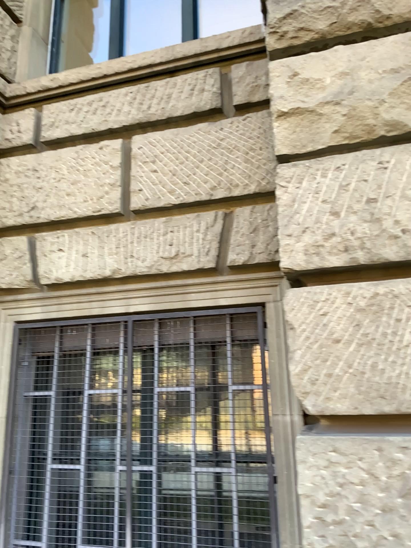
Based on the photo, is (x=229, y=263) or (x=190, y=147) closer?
(x=229, y=263)

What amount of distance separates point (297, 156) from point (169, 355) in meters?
1.16

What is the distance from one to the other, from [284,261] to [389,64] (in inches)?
34.7

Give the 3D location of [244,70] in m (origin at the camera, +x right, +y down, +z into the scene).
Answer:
(0.21, -1.06, 2.43)

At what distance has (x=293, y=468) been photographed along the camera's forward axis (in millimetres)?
1662

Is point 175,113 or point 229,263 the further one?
point 175,113

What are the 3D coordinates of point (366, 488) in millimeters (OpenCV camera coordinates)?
(505, 687, 1417)

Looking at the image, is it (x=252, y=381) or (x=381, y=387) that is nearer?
(x=381, y=387)

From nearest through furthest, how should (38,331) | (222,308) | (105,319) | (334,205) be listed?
(334,205), (222,308), (105,319), (38,331)

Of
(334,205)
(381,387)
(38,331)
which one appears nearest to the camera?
(381,387)

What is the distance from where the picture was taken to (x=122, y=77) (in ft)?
8.59

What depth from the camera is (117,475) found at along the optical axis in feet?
7.17

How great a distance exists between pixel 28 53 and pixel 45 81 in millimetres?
461

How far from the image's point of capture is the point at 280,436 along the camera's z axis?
1939mm

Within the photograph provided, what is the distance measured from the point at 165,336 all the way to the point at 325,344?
1.02m

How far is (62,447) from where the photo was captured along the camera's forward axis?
91.8 inches

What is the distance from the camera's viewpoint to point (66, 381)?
2408 mm

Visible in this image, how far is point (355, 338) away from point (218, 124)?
4.47 ft

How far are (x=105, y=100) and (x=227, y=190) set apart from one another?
98 cm

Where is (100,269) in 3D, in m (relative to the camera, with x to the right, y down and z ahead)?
(-0.54, 0.01, 2.35)

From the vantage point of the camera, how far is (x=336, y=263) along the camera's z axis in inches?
64.3

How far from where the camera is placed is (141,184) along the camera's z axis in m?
2.41

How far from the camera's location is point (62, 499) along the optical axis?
2275 mm
